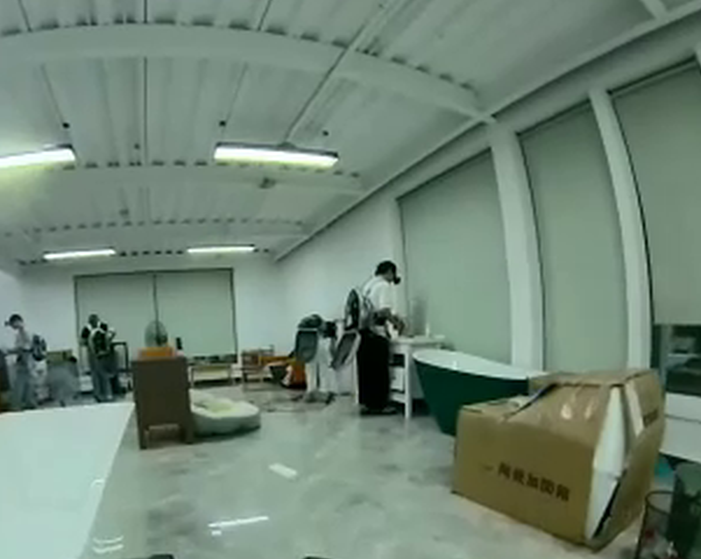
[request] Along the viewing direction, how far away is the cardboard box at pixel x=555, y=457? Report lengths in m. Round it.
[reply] Estimated at 1.26 m.
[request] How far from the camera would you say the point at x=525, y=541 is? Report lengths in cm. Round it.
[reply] Approximately 118 cm.
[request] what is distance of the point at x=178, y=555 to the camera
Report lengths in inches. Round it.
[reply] Somewhere near 37 in.
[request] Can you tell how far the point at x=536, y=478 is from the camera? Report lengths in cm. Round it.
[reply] Close to 131 cm.
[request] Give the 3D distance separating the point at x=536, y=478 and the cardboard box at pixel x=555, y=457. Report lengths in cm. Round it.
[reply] About 14 cm.
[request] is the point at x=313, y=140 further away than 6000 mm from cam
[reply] no
